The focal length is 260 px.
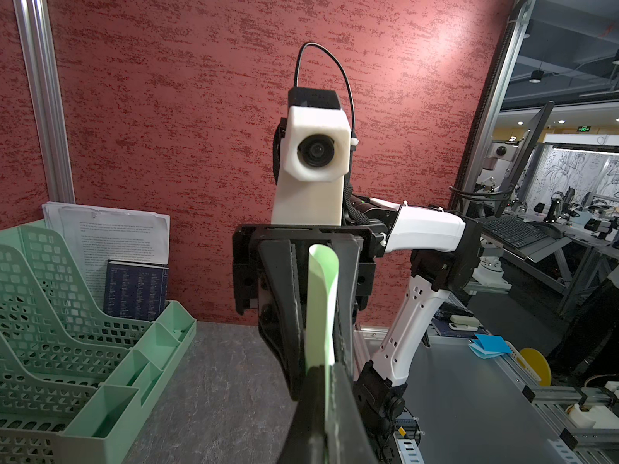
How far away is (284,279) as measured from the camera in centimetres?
14.9

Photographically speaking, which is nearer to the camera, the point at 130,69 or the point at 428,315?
the point at 428,315

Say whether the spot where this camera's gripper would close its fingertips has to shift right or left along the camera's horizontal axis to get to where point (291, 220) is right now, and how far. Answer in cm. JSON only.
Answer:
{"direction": "left", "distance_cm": 1.9}

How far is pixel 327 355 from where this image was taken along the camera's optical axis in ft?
0.285

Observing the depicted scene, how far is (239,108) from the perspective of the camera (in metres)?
0.636

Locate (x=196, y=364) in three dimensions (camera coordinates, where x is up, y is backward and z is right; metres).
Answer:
(-0.301, -0.653, -0.271)

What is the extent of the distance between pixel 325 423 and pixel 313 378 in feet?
0.053

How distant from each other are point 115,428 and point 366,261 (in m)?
0.492

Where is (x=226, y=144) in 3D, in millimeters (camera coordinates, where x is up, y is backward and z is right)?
(205, -661, -204)

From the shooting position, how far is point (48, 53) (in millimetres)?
575

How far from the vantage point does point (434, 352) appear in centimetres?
79.0

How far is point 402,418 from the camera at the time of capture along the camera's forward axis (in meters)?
0.581

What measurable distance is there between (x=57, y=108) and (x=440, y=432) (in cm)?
108.5

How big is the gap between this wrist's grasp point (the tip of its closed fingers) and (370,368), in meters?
0.483

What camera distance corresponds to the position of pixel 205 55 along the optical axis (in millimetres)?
598

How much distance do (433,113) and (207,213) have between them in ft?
2.116

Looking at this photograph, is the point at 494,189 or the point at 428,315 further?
the point at 494,189

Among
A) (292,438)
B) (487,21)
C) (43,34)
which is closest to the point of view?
(292,438)

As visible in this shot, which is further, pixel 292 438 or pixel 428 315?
pixel 428 315

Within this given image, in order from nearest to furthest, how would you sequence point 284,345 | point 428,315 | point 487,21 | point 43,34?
1. point 284,345
2. point 428,315
3. point 43,34
4. point 487,21

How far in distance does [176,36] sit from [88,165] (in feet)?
1.170

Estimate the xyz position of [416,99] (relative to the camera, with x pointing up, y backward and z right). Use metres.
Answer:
(0.318, -0.648, 0.275)

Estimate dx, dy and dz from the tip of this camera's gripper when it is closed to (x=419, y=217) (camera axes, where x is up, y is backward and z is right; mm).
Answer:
(67, -239, 139)

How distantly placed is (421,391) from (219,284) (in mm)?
615

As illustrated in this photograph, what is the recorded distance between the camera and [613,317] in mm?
1543

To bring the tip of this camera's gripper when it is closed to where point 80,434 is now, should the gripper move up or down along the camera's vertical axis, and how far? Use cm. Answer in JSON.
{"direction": "down", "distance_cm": 25.2}

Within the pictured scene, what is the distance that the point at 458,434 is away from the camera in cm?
56.4
